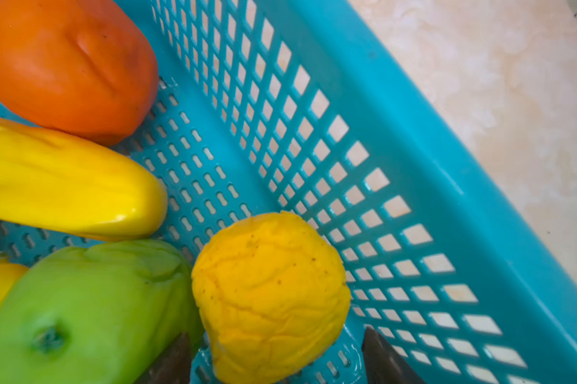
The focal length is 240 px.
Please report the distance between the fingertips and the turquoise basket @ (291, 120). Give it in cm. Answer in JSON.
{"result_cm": 8.7}
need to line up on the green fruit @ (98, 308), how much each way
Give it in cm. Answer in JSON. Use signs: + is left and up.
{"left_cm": 5.2, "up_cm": 3.1}
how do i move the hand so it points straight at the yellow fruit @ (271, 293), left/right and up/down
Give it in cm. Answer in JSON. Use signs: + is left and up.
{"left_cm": 0.1, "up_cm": 2.7}
